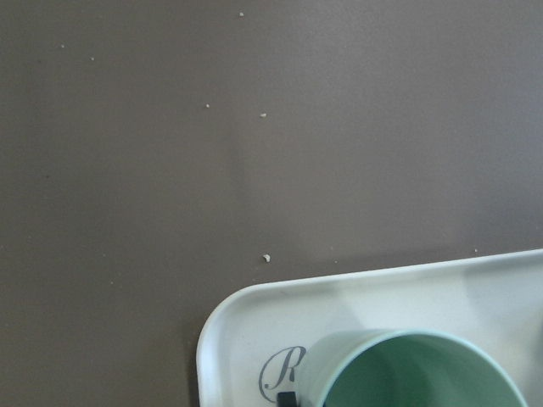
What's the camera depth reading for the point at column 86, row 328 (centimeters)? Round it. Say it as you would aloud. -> Twenty centimetres.
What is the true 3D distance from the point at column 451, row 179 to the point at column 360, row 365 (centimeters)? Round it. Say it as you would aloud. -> Twelve centimetres.
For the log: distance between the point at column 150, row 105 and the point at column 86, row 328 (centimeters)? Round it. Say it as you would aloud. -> Twelve centimetres.
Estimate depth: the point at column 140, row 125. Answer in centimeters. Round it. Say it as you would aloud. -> Twenty-two centimetres.
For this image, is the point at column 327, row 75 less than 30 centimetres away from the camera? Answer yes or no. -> Yes.
